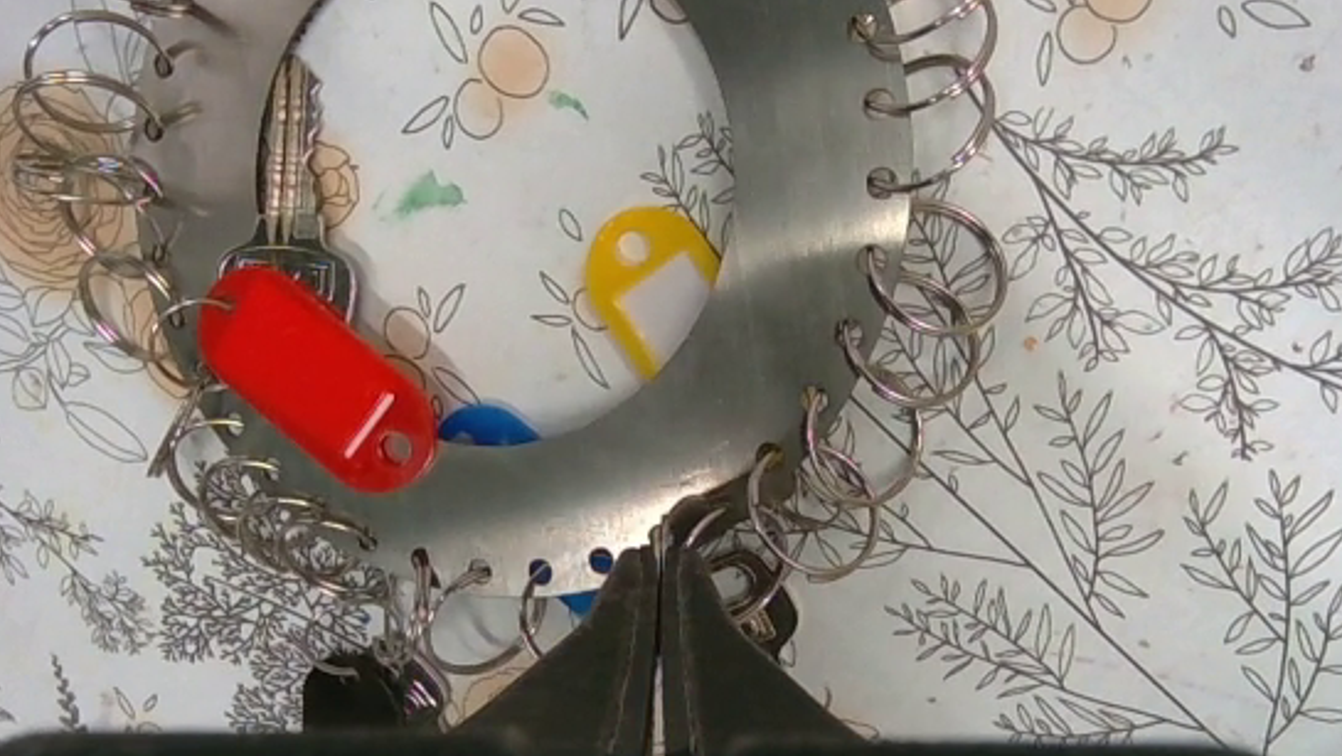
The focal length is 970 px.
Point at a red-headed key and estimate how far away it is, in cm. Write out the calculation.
Location: (279, 345)
Opposite edges: (213, 291), (425, 470)
Size in the image = √((425 - 213)² + (470 - 291)²) = 277 px
Physical size ≈ 5.1 cm
Distance = focal length · physical size / size in the image = 970 · 5.1 / 277 = 17.9 cm
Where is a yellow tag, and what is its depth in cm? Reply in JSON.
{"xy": [638, 242], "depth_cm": 16.3}
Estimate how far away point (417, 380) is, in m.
0.178
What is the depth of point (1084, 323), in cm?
15.1
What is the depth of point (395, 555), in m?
0.183
